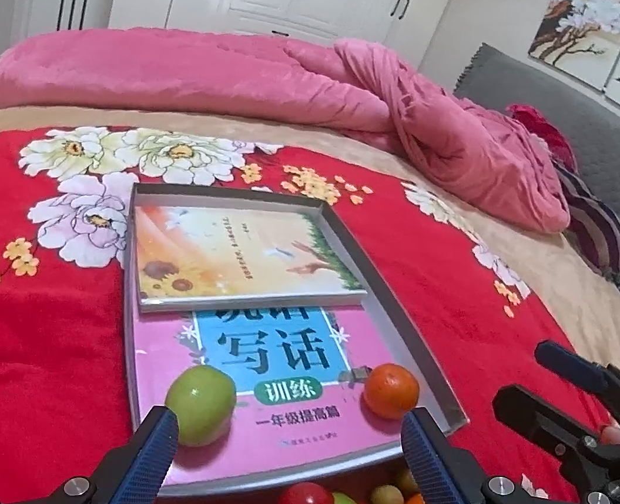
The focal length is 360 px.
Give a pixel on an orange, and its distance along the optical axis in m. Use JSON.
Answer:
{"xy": [390, 391], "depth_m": 0.231}

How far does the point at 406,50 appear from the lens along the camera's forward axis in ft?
8.634

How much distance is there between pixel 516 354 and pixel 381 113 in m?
0.651

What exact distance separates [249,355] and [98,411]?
0.114 m

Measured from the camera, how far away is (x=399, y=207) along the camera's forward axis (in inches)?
20.81

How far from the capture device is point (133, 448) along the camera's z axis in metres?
0.078

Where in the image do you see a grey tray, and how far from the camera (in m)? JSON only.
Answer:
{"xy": [425, 352], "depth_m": 0.281}

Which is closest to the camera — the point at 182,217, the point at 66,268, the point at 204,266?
the point at 66,268

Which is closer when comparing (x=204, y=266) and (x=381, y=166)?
(x=204, y=266)

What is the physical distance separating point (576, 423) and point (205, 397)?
18.1cm

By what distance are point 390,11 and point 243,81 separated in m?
2.421

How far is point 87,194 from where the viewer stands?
32.6 cm

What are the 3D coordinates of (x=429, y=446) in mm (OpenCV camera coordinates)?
(34, 52, 85)

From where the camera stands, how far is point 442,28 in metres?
2.439

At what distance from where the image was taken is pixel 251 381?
23.3cm

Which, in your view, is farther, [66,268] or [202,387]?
[66,268]

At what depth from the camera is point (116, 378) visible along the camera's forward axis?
199 mm

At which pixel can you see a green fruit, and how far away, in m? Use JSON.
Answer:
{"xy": [200, 405], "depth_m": 0.170}

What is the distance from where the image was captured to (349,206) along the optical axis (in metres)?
0.488

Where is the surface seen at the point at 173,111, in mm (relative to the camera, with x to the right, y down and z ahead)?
(-257, -283, 636)
